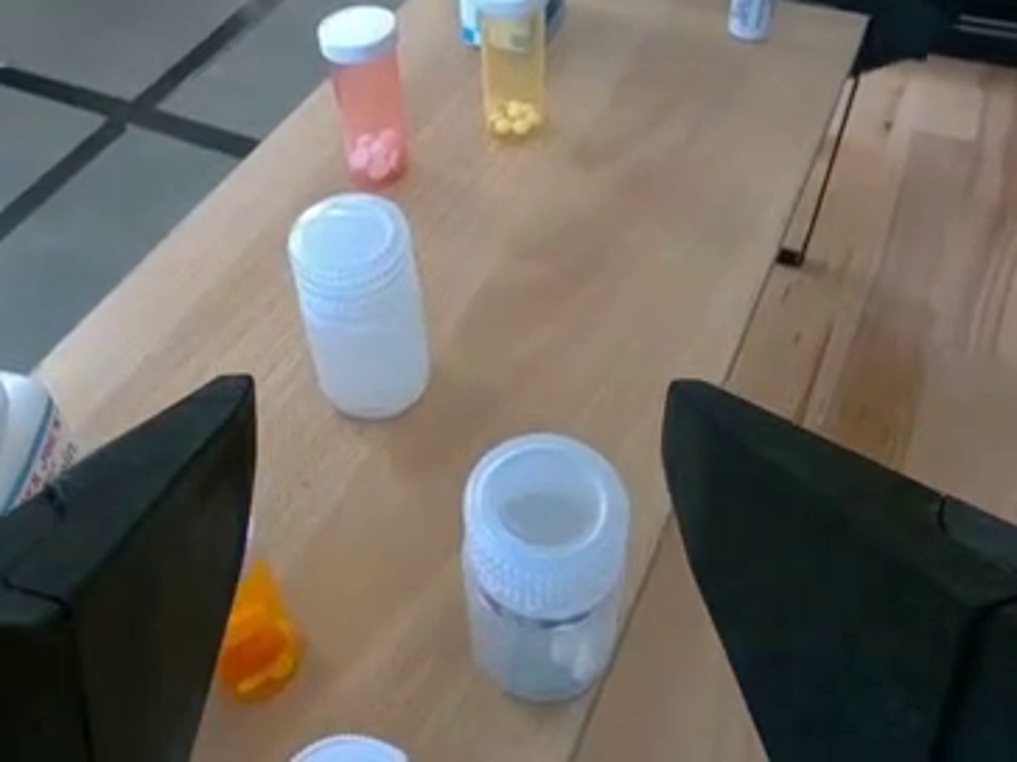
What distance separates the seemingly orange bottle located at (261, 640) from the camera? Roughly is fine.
8 inches.
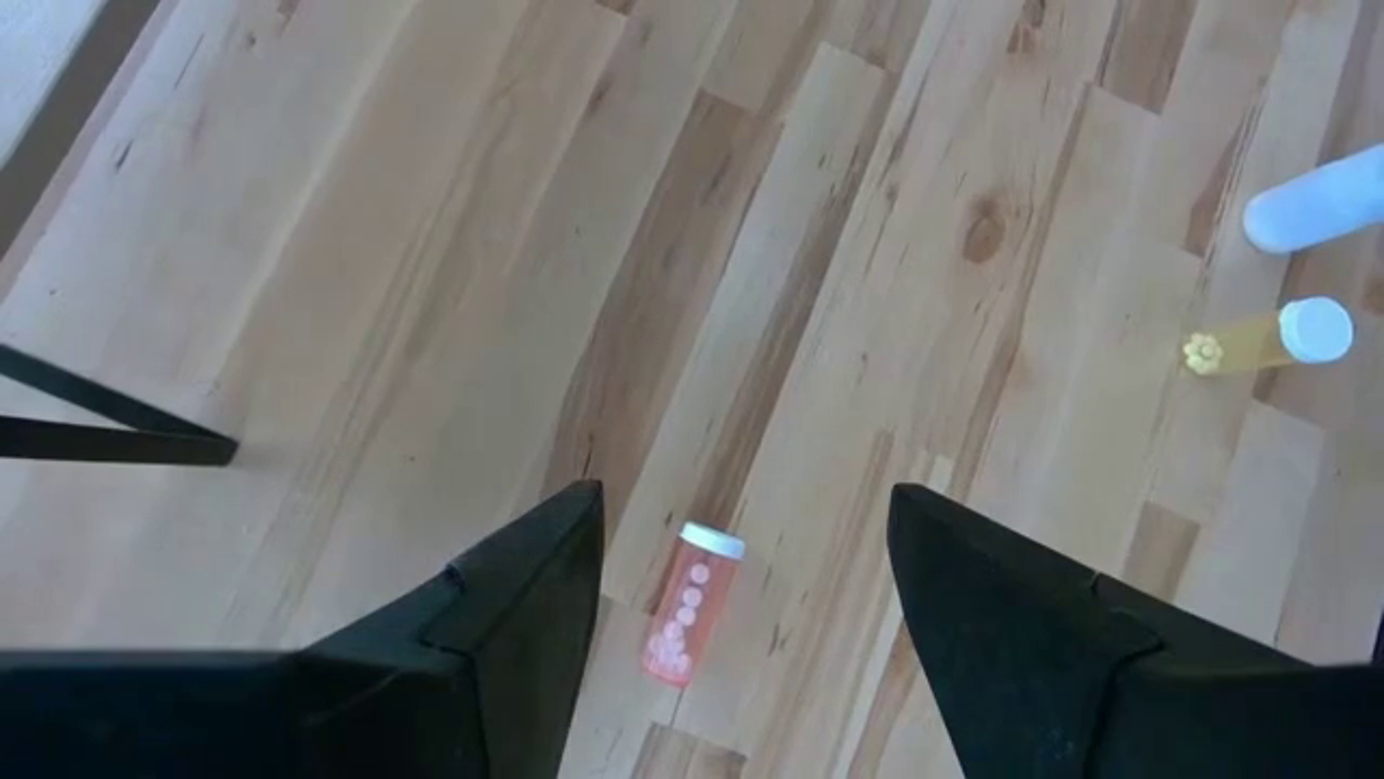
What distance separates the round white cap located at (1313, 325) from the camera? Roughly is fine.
11 inches.
